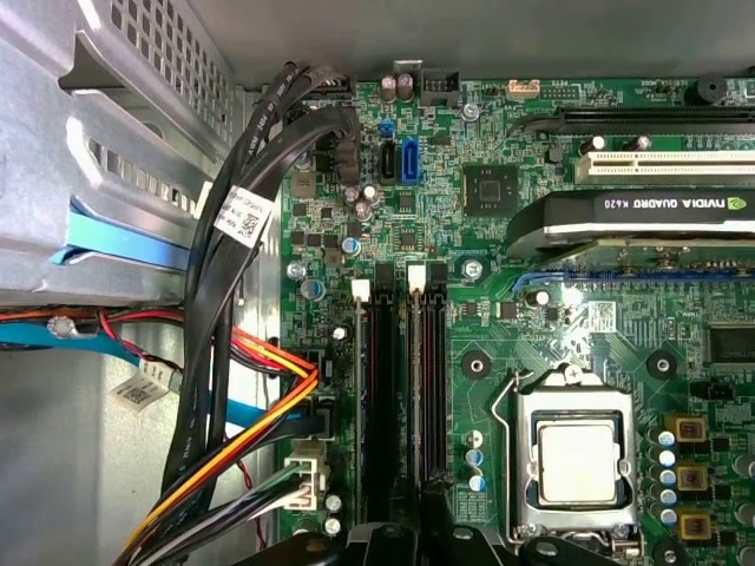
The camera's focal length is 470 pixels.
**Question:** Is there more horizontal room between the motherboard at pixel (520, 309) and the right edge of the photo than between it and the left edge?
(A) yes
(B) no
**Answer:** B

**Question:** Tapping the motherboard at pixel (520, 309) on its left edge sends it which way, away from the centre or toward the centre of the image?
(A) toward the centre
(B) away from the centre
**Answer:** B

